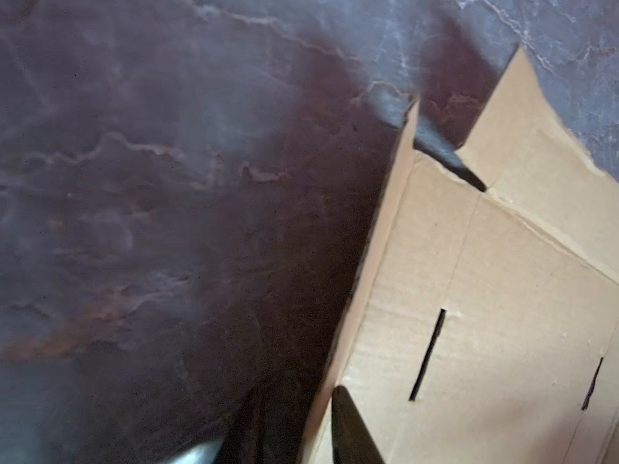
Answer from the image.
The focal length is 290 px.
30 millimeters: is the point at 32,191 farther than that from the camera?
Yes

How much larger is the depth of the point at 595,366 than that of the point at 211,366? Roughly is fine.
Roughly 120 millimeters farther from the camera.

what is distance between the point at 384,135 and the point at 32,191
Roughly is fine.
Estimated: 107 millimeters.

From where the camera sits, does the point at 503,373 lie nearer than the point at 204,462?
No

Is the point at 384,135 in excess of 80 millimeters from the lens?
Yes

